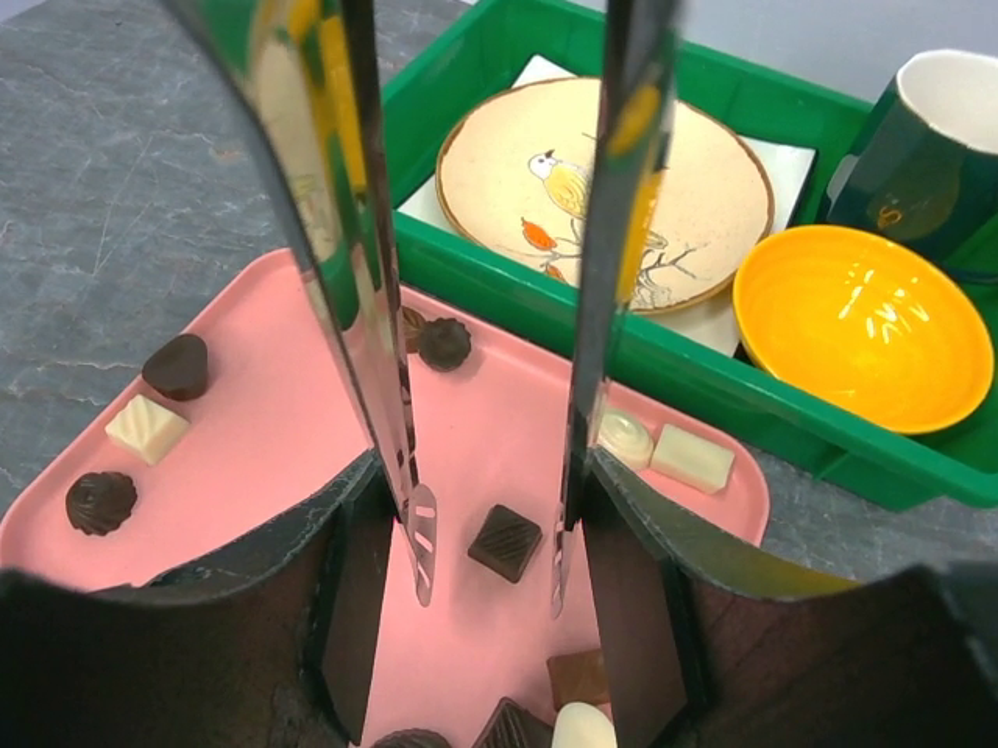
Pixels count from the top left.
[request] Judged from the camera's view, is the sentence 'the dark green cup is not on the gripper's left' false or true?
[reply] true
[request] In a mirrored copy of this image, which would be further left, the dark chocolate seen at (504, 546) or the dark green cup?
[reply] the dark green cup
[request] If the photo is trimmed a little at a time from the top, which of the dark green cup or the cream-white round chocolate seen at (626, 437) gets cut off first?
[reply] the dark green cup
